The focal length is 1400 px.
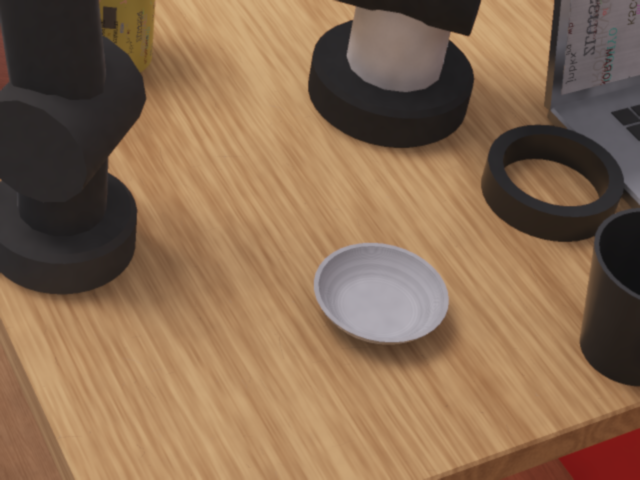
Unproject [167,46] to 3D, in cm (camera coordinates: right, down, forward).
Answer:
(-11.6, -14.7, 106.5)

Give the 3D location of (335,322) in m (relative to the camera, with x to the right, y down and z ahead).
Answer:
(0.009, 0.050, 0.856)

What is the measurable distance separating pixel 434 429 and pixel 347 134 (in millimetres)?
266

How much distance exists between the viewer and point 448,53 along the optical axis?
1047mm

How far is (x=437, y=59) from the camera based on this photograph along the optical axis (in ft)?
3.284

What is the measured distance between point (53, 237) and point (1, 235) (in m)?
0.031

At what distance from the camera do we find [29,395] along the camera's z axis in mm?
830

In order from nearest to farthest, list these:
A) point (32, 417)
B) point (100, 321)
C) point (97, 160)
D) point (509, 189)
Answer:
point (97, 160)
point (100, 321)
point (509, 189)
point (32, 417)

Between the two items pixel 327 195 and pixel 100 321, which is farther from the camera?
pixel 327 195

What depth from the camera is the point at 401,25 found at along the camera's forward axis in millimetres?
966

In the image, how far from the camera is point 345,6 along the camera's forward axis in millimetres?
1135

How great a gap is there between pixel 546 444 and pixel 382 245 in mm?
167

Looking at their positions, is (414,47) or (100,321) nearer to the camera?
(100,321)

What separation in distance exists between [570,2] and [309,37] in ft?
0.681

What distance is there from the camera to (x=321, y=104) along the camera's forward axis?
3.339 feet

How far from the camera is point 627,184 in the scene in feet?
3.283

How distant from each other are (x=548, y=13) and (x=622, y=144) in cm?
18.2

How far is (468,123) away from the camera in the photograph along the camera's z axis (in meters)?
1.046

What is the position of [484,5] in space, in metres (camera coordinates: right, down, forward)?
(0.137, -0.195, 1.163)

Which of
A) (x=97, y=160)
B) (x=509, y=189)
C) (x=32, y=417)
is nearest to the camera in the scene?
(x=97, y=160)

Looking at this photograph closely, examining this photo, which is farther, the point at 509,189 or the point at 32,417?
the point at 32,417

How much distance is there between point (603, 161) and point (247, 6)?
314 mm

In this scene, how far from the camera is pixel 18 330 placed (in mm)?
843
